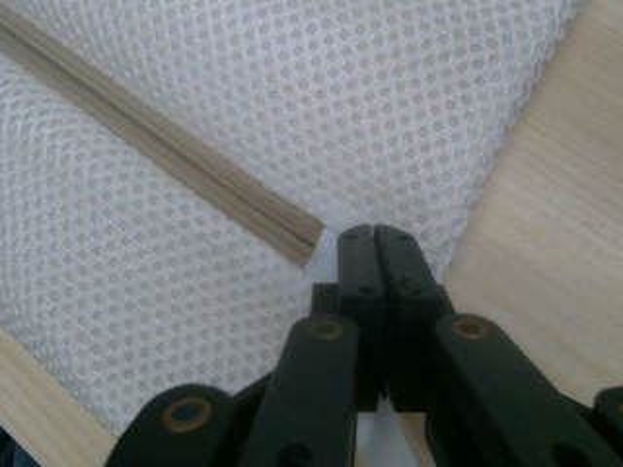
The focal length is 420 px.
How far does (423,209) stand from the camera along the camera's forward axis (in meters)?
0.096

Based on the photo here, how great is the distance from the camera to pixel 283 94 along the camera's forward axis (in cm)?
10.5

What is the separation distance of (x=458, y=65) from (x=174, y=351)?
0.095m

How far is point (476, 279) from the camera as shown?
11.1 centimetres

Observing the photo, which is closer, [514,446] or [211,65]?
[514,446]

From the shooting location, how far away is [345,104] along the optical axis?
0.334 ft

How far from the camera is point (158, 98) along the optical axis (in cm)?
11.7

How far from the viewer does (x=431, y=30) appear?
0.326 feet

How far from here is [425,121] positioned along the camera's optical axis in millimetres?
97

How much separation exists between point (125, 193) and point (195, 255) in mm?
25

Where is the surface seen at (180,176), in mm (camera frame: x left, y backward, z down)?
(34, -112, -15)

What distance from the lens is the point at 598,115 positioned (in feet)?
0.356

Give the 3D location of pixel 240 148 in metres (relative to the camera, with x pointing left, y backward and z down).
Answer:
(0.018, -0.107, -0.021)

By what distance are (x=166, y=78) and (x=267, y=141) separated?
3.5cm

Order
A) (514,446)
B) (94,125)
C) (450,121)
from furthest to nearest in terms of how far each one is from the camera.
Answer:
(94,125)
(450,121)
(514,446)

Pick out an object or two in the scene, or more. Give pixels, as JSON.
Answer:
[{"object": "mesh", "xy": [359, 88]}]

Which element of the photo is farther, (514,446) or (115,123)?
(115,123)

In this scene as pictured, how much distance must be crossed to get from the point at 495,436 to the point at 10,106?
0.144 m
